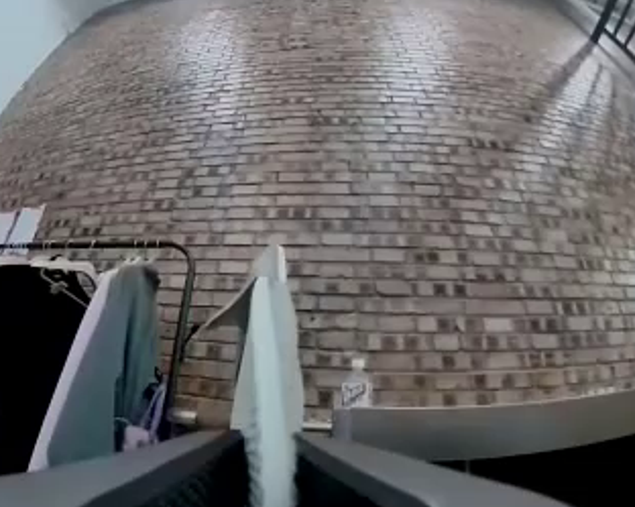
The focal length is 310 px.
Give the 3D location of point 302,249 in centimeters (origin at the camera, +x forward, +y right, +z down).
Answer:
(108.9, -5.3, -1.5)

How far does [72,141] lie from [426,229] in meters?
1.967

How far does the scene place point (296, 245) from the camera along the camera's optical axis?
1.097 m

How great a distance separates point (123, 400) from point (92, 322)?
7.61 inches

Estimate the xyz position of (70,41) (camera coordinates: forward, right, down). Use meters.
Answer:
(2.414, -2.643, -2.475)

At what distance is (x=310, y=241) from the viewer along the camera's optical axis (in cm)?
110.4

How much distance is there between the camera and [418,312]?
38.75 inches

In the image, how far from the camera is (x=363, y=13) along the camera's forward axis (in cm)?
213.6

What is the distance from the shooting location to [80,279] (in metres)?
0.751

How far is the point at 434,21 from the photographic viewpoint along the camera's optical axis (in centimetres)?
208.9

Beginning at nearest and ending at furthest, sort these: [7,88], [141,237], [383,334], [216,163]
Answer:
1. [383,334]
2. [141,237]
3. [216,163]
4. [7,88]

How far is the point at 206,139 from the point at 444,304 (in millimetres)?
1249

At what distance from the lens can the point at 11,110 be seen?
70.07 inches

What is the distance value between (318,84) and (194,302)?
132.0 cm

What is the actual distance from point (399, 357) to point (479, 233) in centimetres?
57.7

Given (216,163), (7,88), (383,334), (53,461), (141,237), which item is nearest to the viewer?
(53,461)

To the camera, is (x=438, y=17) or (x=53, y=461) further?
(x=438, y=17)

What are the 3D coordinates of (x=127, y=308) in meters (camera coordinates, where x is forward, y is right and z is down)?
(0.590, -0.418, 0.119)

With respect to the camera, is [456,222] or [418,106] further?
[418,106]

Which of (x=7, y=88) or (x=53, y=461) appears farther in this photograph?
(x=7, y=88)

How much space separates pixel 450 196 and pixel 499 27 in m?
2.135

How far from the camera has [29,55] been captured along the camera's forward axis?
2.107 m

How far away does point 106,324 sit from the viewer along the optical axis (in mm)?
508
